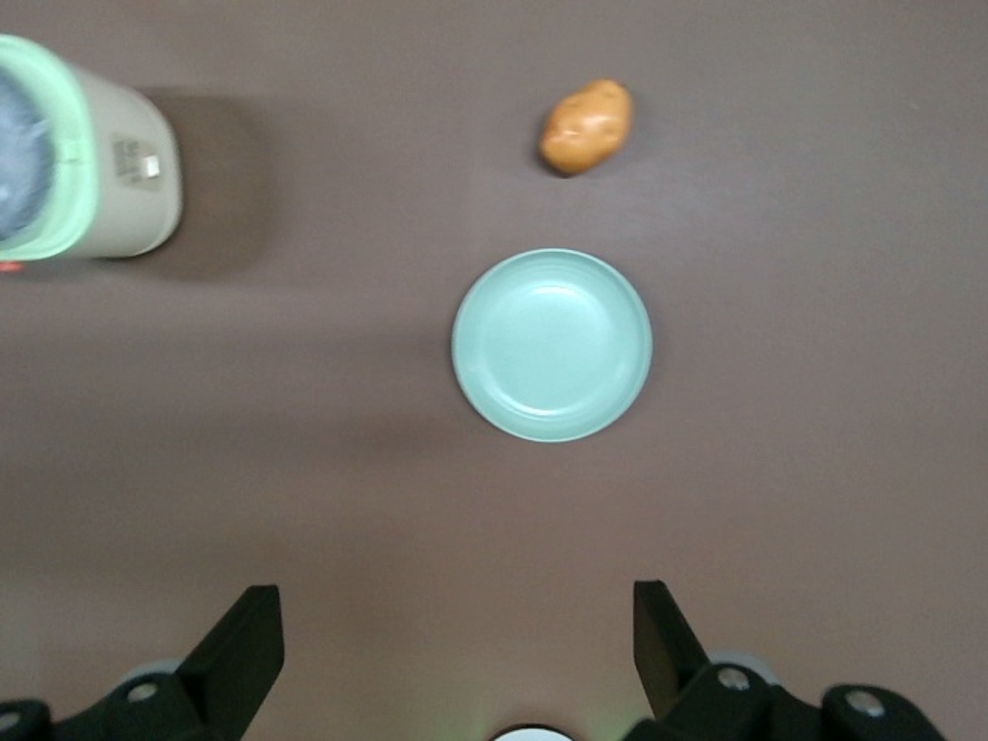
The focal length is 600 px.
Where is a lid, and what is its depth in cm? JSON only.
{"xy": [50, 176], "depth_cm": 43.8}
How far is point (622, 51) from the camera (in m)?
0.565
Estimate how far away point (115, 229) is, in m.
0.509
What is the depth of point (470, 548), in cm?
66.2
